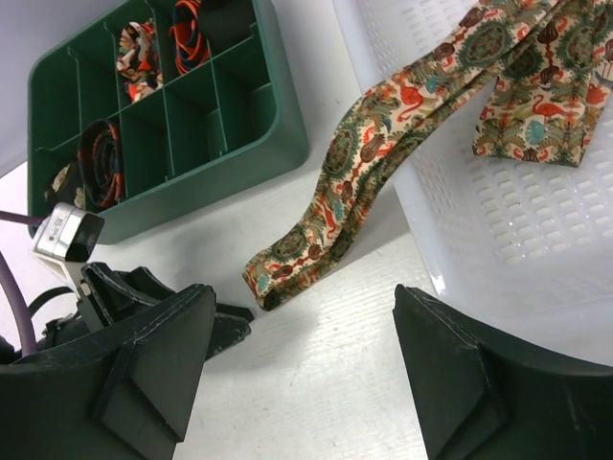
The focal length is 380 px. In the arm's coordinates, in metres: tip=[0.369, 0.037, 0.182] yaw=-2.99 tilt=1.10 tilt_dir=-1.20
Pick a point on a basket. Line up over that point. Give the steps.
Basket: at (517, 260)
Spot straight below the gripper: (387, 288)
Error right in the image: about 0.099 m
Error up in the image: about 0.019 m
Image right, in the arm's axes = (cos(yaw), sin(yaw)) = (cos(-2.99), sin(-2.99)) = (-0.989, -0.151)
Image up, in the arm's axes = (-sin(yaw), cos(yaw)) = (0.151, -0.989)
Move = error right * image right + error up * image up = 0.099 * (-0.989, -0.151) + 0.019 * (0.151, -0.989) = (-0.095, -0.034) m
Goal = tip + move = (0.369, 0.037) + (-0.095, -0.034) = (0.274, 0.003) m
Distance to move = sqrt((-0.095)^2 + (-0.034)^2) = 0.101 m
Already lined up (within 0.02 m)? 0.101 >= 0.02, so no
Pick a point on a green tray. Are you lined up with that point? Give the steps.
Green tray: at (279, 126)
Spot straight below the gripper: (387, 288)
Error right in the image: about -0.066 m
Error up in the image: about 0.125 m
Image right, in the arm's axes = (cos(yaw), sin(yaw)) = (cos(-2.99), sin(-2.99)) = (-0.989, -0.151)
Image up, in the arm's axes = (-sin(yaw), cos(yaw)) = (0.151, -0.989)
Move = error right * image right + error up * image up = -0.066 * (-0.989, -0.151) + 0.125 * (0.151, -0.989) = (0.084, -0.114) m
Goal = tip + move = (0.369, 0.037) + (0.084, -0.114) = (0.453, -0.077) m
Distance to move = sqrt(0.084^2 + (-0.114)^2) = 0.142 m
Lined up (within 0.02 m)? 0.142 >= 0.02, so no
